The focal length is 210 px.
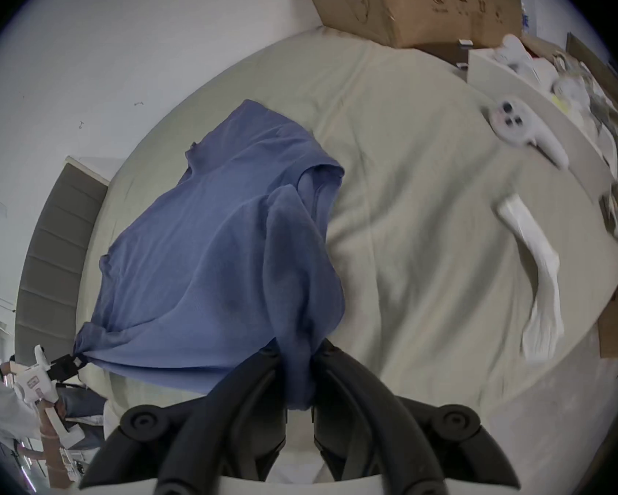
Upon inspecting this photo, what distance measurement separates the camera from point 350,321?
16.3 centimetres

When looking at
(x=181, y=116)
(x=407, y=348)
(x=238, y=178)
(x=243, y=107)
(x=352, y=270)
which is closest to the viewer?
(x=407, y=348)

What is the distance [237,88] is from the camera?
0.45 m

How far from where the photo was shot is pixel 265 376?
6.7 cm

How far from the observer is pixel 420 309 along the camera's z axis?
0.14 metres

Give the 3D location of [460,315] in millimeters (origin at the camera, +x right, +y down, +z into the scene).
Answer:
(121, 52, 131)

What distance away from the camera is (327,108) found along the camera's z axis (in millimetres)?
268

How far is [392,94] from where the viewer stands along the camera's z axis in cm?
24.1

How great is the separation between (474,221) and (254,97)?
18.47 inches

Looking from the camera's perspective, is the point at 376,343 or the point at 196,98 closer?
the point at 376,343

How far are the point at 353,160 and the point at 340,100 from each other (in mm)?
135

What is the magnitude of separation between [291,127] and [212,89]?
582mm

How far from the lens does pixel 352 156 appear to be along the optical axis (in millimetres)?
222

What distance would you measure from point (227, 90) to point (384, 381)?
2.415ft

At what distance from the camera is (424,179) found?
0.18 m

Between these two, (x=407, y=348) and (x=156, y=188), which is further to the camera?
(x=156, y=188)

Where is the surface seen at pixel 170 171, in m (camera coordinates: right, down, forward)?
(-0.321, -0.183, 0.394)

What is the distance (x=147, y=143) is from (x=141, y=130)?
248mm

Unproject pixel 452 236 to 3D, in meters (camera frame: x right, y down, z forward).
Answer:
(0.126, -0.010, 0.155)

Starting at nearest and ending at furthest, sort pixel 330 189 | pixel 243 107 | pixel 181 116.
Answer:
pixel 330 189 < pixel 243 107 < pixel 181 116

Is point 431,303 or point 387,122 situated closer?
point 431,303

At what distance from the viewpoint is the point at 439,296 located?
0.14 meters
